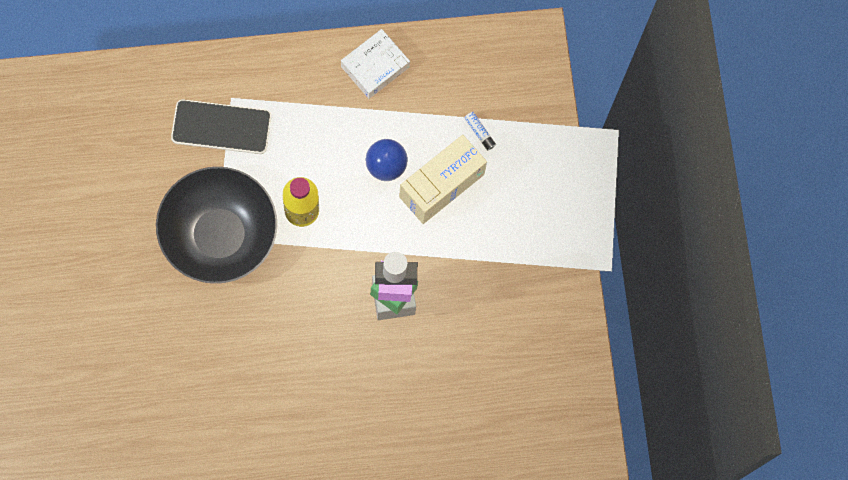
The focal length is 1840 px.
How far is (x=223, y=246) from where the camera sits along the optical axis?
286.6 centimetres

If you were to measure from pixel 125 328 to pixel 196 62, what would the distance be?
0.445 meters

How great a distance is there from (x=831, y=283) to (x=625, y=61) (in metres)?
0.606

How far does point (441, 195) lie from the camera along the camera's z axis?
2.829 meters

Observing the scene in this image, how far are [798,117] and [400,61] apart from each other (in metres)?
1.124

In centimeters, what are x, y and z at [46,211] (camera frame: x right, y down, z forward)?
(-58.9, -4.4, 287.4)

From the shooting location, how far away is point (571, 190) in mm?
2916

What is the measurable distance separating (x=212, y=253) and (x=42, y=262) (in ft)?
0.862

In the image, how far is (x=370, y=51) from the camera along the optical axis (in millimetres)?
2929

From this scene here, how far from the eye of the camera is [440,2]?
3755 millimetres

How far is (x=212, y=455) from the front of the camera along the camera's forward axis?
278.7cm

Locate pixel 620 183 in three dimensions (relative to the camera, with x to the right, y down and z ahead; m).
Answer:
(0.379, -0.109, 3.549)

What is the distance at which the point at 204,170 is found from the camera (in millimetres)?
2842

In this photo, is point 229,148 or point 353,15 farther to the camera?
point 353,15

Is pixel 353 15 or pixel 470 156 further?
pixel 353 15

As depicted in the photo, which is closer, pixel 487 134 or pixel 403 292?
pixel 403 292

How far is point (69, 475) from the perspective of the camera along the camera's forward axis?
9.092 ft
